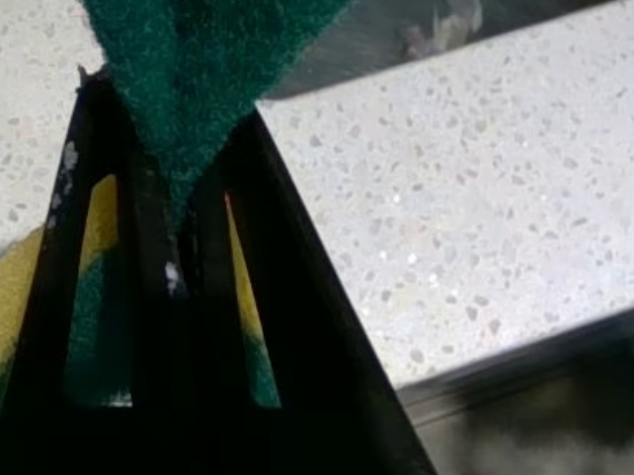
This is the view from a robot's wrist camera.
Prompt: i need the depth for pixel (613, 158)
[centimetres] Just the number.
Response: 33.4

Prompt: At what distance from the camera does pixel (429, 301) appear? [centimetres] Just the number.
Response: 30.6

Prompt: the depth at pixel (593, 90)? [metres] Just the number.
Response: 0.343

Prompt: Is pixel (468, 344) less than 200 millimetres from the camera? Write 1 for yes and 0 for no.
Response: 0

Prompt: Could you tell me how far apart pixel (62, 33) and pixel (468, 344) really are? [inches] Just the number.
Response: 5.9

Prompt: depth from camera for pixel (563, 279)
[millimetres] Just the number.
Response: 317

